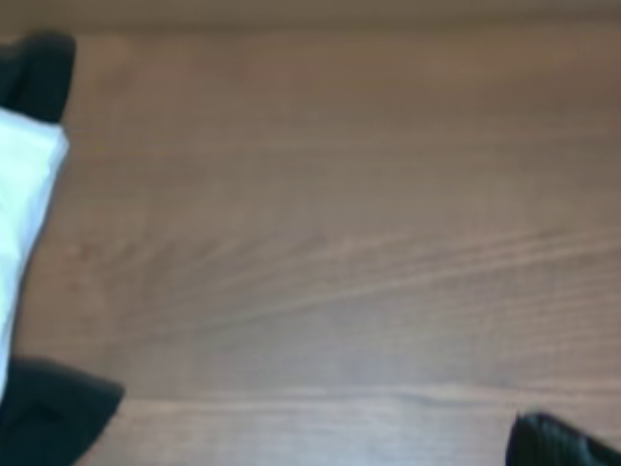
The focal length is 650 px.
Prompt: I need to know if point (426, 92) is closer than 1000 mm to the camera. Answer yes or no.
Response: Yes.

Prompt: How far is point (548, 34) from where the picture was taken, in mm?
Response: About 684 mm.

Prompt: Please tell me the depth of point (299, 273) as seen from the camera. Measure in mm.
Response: About 488 mm.

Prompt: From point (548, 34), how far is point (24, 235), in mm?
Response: About 541 mm.

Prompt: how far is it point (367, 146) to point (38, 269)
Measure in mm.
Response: About 291 mm.

